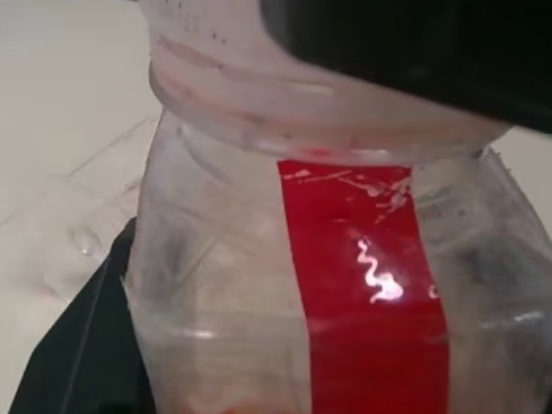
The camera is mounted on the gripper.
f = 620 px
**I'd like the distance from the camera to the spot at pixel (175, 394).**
around 6.1 centimeters

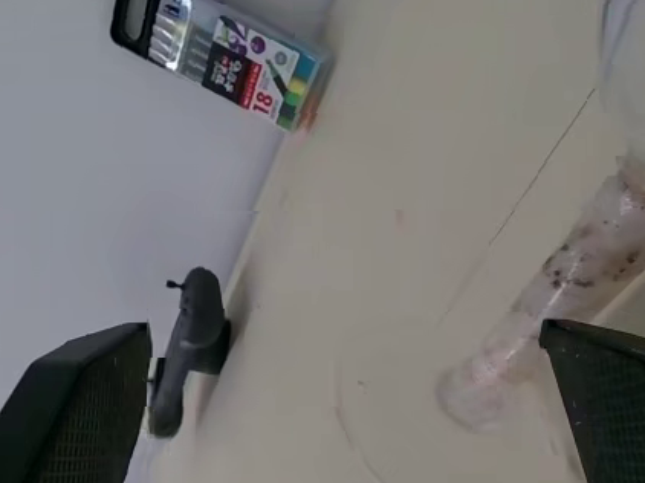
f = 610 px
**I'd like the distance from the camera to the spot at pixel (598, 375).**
around 8.6 centimeters

